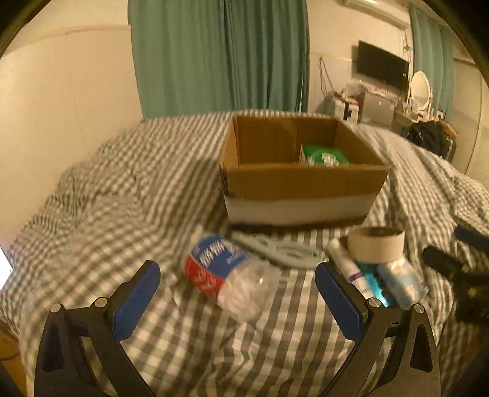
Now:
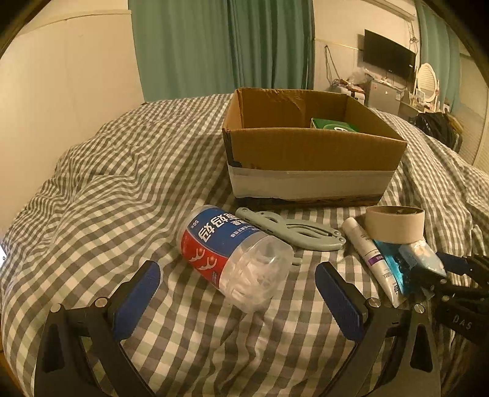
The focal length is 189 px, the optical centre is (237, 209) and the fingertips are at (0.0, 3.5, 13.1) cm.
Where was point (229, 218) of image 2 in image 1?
[225, 244]
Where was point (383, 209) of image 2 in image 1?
[365, 230]
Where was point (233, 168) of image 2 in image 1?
[228, 198]
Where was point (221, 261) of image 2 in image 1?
[219, 281]
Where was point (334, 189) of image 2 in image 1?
[320, 213]
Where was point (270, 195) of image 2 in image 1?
[261, 221]
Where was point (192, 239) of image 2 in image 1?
[194, 263]
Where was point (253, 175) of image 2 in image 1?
[246, 205]
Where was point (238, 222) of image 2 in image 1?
[233, 249]
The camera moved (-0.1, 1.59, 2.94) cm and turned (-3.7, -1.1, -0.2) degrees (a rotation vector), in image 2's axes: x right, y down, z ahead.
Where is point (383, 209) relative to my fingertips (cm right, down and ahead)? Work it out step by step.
In image 1: (365, 230)
Lens distortion: too large to triangulate
Estimated depth ≈ 17.8 cm
Right of the camera ≈ 17.6 cm
Down from the camera ≈ 0.0 cm
From the fingertips = (right, down, depth) - fingertips = (17.6, 0.0, 17.8) - (0.0, 3.5, 13.1) = (17.6, -3.5, 4.7) cm
Would the fingertips close on that exact spot? no
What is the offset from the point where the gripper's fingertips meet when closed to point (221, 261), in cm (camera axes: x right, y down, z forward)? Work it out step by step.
In image 1: (219, 281)
Lens distortion: small
Corrected for the turn = (219, 281) rotated by (3.7, 1.1, 0.2) degrees = (223, 267)
Disparity in y = 267 - 261 = 6 px, too small to triangulate
Estimated depth ≈ 12.8 cm
Right of the camera = (x - centre x) × depth / focal length = (221 - 237) × 12.8 / 189 = -1.1 cm
Down from the camera = (y - centre y) × depth / focal length = (261 - 209) × 12.8 / 189 = 3.5 cm
From the fingertips = (right, down, depth) - fingertips = (-1.1, 3.5, 12.8) - (0.0, 3.5, 13.1) = (-1.1, 0.0, -0.3) cm
Would the fingertips close on that exact spot? yes
